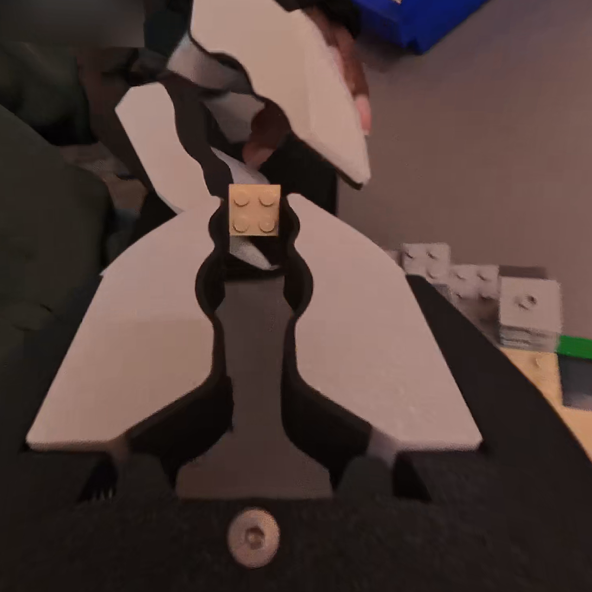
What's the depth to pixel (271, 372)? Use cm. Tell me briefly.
About 30.4 centimeters from the camera.
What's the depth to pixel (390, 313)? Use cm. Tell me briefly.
About 8.9 centimeters from the camera.
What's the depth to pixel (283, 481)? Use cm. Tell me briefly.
About 28.0 centimeters from the camera.
